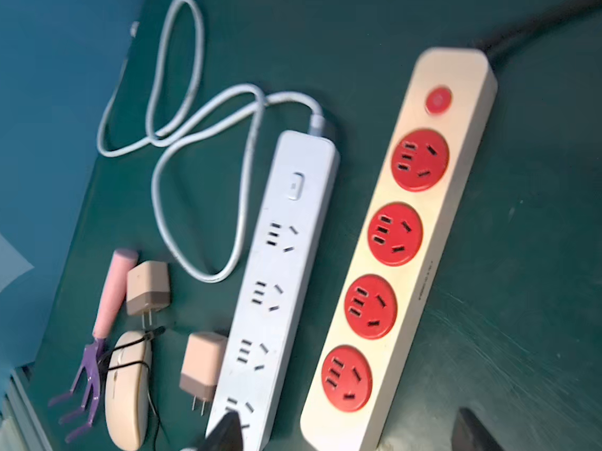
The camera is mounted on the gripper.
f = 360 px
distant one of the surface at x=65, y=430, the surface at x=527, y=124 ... surface at x=65, y=430
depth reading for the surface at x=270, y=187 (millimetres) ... 262
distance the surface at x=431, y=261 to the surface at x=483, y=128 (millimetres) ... 78
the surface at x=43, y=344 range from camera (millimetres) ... 602
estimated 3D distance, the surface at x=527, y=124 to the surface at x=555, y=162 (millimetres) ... 26
